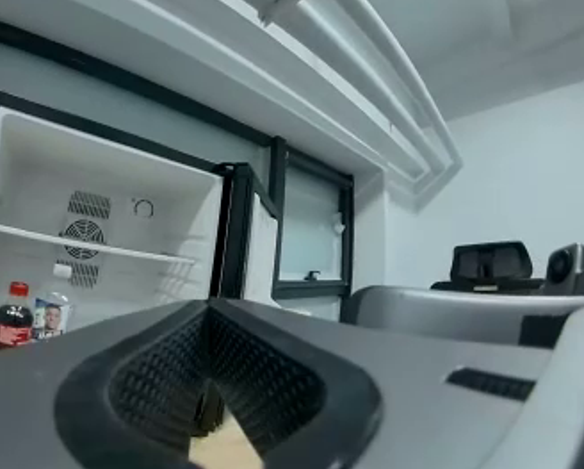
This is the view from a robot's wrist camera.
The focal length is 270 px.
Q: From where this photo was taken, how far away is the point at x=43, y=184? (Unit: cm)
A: 35.8cm
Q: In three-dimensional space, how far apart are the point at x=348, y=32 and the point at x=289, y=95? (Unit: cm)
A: 41.8cm
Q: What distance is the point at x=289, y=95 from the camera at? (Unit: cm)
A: 127.1cm
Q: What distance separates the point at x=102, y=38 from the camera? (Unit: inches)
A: 24.2in
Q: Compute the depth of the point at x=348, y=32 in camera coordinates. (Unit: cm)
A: 105.6cm
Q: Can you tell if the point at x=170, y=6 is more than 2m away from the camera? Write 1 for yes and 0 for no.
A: 0
